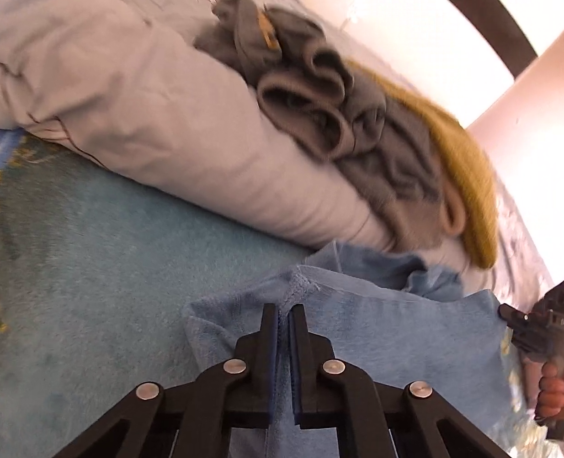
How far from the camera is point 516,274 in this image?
399mm

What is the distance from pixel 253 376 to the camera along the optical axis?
3.01 inches

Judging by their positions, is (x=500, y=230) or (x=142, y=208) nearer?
(x=142, y=208)

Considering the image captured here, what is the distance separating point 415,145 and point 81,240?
32.8 centimetres

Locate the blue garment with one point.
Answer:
(389,331)

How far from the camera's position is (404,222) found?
26.3cm

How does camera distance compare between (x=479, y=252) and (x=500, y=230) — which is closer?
(x=479, y=252)

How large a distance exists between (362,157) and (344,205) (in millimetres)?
68

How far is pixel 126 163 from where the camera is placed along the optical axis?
178 millimetres

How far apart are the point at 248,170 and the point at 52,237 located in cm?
15.6

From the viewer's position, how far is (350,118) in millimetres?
250

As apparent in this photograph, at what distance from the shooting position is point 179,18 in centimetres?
33.8

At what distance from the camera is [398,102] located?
27.8 centimetres

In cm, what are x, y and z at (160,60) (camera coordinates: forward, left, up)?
(17.1, 9.1, 12.8)

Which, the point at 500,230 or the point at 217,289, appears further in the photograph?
the point at 500,230

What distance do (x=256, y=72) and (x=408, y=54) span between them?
4.234 ft

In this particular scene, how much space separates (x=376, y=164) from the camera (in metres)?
0.28

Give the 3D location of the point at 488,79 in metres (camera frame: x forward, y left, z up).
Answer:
(1.112, -1.181, 0.860)
